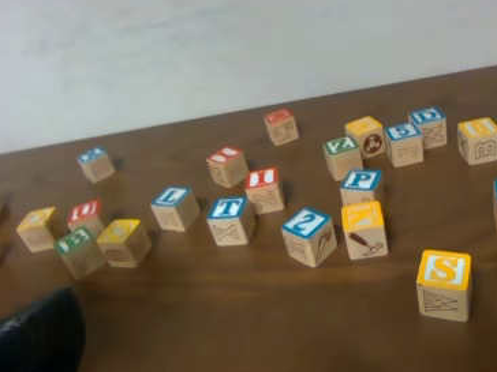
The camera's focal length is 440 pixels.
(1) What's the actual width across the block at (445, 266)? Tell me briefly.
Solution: Somewhere near 0.03 meters.
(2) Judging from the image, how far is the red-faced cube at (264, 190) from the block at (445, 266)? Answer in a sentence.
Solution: The distance is about 0.18 meters.
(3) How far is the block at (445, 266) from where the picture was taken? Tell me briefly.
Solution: Estimated at 0.27 meters.
